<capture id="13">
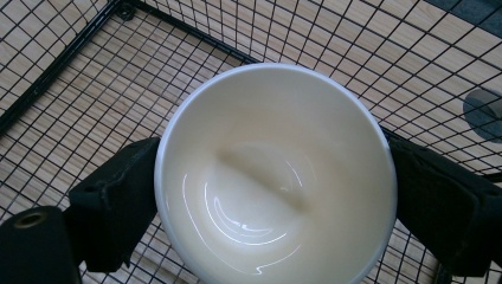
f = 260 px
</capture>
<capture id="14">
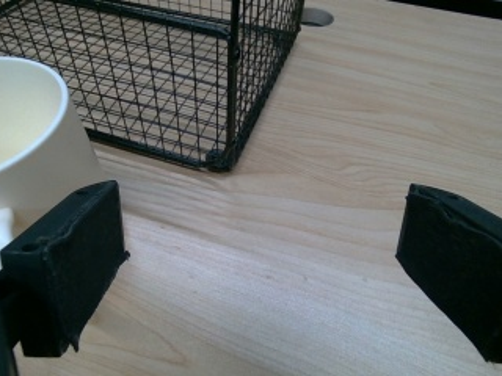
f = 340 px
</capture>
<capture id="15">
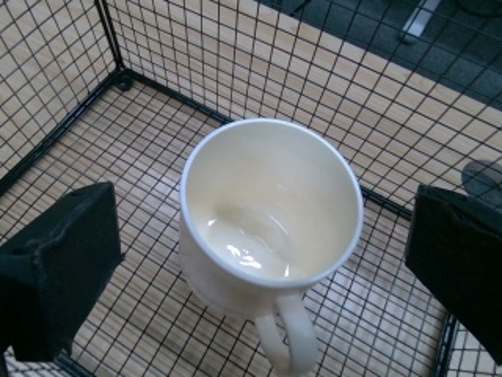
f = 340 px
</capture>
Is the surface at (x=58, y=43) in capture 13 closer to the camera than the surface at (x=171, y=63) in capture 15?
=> Yes.
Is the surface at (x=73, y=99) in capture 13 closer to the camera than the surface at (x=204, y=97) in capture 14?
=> Yes.
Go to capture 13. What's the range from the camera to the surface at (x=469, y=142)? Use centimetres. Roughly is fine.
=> 21
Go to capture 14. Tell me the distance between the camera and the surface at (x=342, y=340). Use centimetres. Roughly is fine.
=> 17
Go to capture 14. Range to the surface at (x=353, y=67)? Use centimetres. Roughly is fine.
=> 33
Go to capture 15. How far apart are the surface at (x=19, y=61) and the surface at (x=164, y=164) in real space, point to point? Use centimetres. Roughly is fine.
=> 17
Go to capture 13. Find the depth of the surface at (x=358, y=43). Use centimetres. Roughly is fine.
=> 22
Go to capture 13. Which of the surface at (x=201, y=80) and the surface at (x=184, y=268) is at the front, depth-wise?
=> surface at (x=184, y=268)
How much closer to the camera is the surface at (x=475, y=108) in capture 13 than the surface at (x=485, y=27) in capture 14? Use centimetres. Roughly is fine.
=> 19
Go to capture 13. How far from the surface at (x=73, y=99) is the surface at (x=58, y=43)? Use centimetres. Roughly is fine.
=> 5
